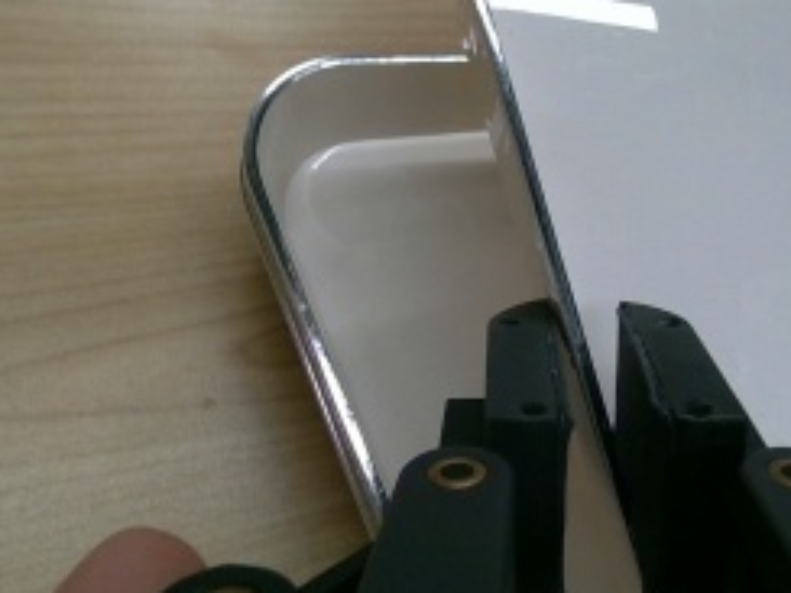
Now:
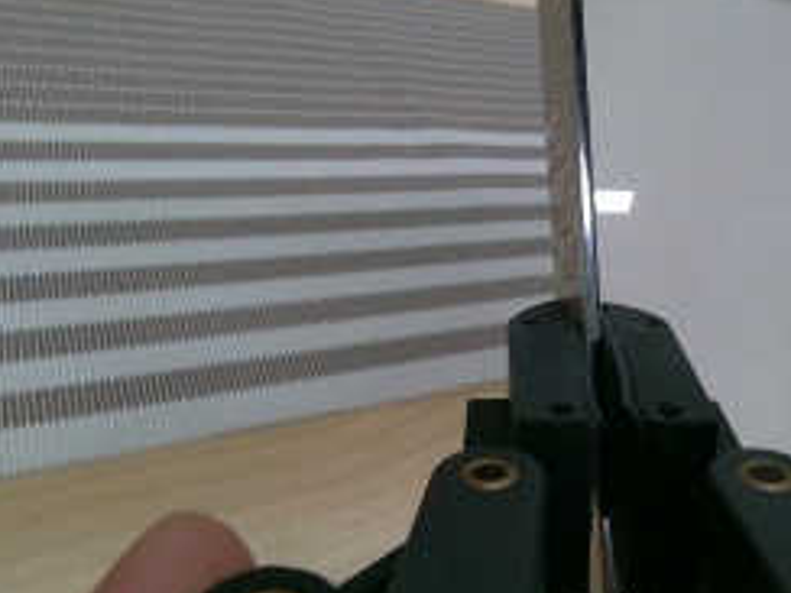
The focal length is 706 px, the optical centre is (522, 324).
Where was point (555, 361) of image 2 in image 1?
on the gripper
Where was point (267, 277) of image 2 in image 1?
out of view
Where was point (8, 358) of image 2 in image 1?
out of view
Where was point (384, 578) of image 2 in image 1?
on the gripper
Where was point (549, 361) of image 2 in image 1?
on the gripper
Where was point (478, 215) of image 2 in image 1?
out of view
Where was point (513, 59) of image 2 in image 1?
out of view
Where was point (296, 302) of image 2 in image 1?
out of view
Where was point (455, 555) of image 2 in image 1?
on the gripper
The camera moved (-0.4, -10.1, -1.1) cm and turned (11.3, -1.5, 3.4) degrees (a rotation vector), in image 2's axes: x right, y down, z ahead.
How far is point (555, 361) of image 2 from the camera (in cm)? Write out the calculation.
Match in image 1: it moves with the camera, so can't triangulate
Depth ≈ 9.0 cm
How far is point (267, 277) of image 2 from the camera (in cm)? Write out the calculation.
Match in image 1: out of view, so can't triangulate
Depth ≈ 25.6 cm
